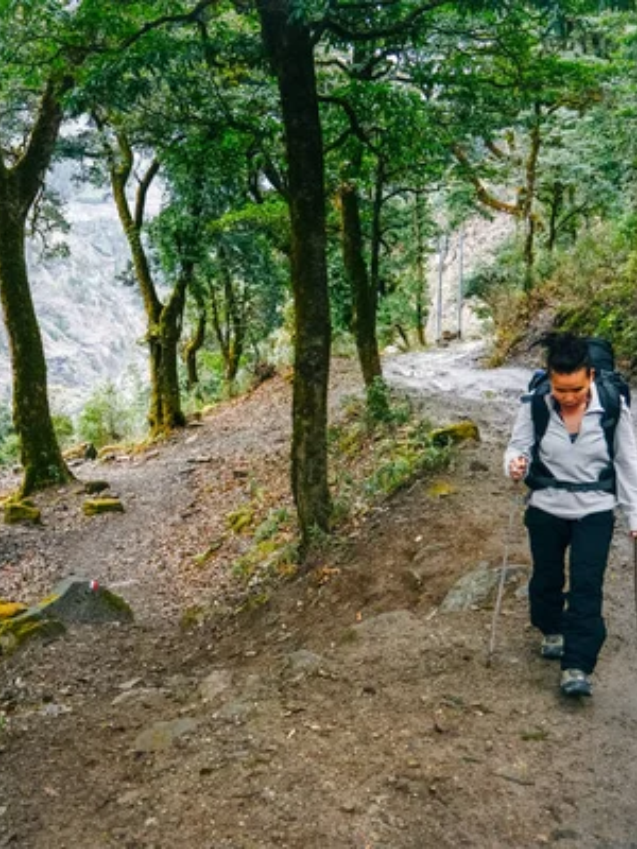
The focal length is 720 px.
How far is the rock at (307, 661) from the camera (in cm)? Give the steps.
Edge pixels: (288, 659), (323, 659)
Real size ≈ 24.9 cm
Size in the image = 323 − 288 = 35 px
Distance from the camera = focal length × real size ÷ size in the image = 720 × 24.9 ÷ 35 = 512.2 cm
